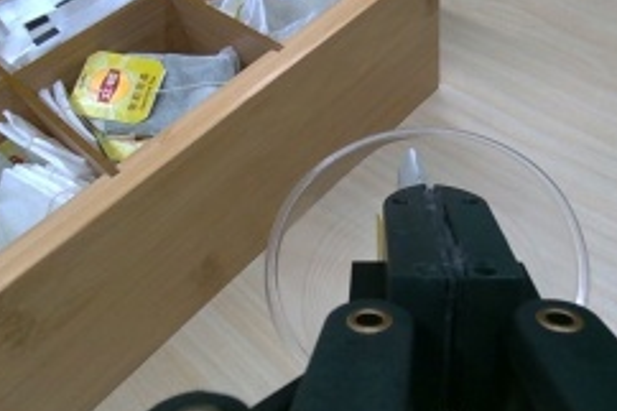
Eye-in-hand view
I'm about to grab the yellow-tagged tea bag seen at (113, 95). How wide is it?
3.2 centimeters

